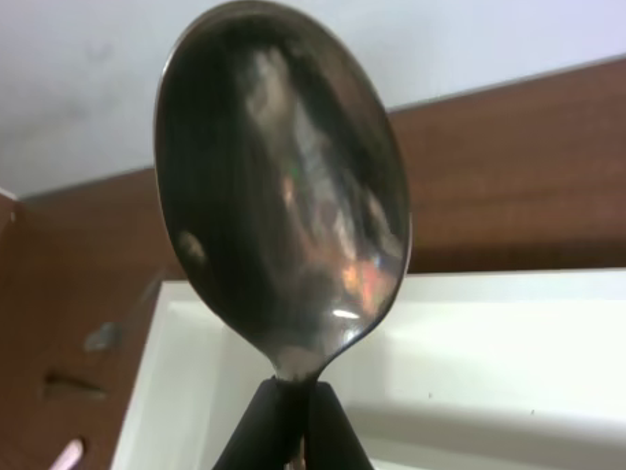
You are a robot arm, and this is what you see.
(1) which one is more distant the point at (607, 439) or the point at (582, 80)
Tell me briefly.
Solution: Looks like the point at (582, 80).
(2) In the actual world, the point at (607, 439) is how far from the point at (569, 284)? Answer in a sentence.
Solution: My estimate is 8.8 cm.
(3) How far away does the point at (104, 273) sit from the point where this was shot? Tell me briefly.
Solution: Around 57.6 cm.
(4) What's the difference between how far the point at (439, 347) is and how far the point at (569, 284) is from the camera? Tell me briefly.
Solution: About 6.3 cm.
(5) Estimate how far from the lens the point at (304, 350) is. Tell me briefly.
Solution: Approximately 9.1 cm.
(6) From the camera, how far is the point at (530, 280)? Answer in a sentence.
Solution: The depth is 26.7 cm.
